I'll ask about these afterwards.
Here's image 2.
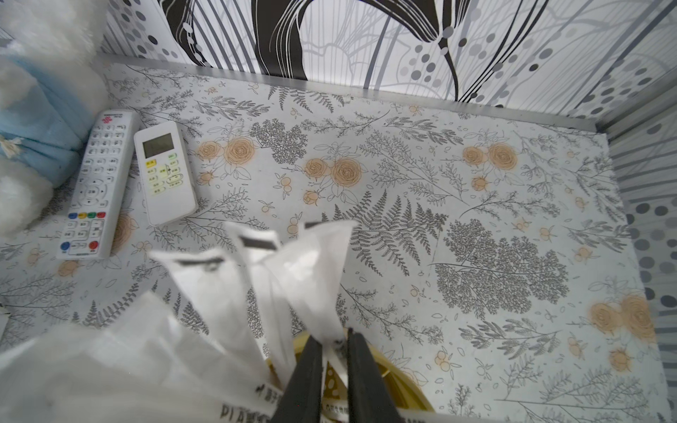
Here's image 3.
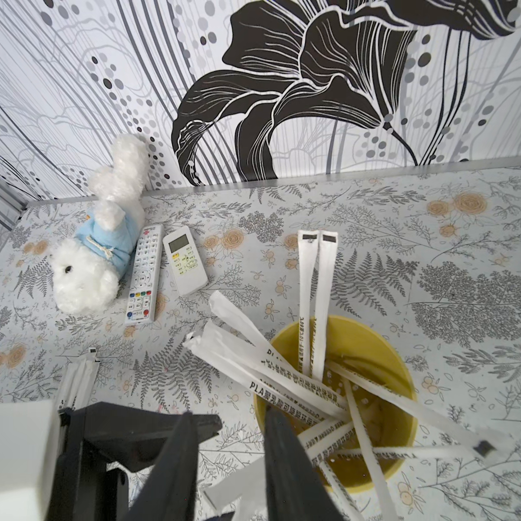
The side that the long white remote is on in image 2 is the left.
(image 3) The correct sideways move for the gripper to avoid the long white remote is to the right.
